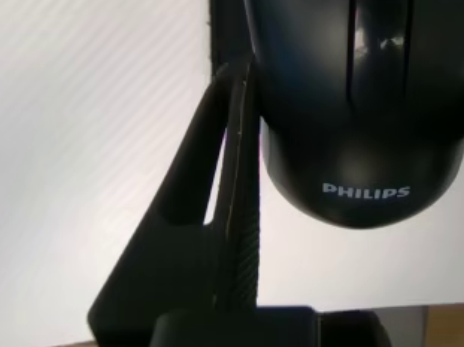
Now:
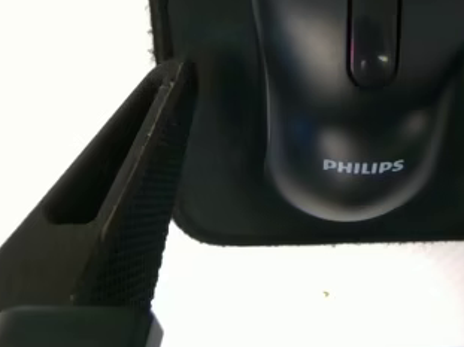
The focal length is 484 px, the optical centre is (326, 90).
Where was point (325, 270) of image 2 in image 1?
hidden
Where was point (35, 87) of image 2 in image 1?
[119, 7]
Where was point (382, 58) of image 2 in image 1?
moved
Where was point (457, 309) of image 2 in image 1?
hidden
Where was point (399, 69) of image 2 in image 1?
moved
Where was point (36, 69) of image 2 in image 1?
out of view
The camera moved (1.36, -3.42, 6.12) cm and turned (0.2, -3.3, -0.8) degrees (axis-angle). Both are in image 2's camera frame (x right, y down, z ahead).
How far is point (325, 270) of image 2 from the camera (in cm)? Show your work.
Same point in image 1: hidden, so can't triangulate
Depth: about 17.7 cm
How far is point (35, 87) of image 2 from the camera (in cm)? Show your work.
Same point in image 1: (119, 7)
Lens distortion: small
With the camera's turn undone = (119, 7) rotated by (-0.2, 3.3, 0.8) degrees = (152, 8)
Parallax in x = 152 - 35 = 117 px
Pixels from centre = 152 - 326 = -174 px
Depth = (focal length * move right - pixels from centre * move ahead) / parallax = (484 * 1.36 - (-174) * 6.12) / 117 = (658.24 - (-1064.88)) / 117 = 1723.12 / 117 = 14.7 cm
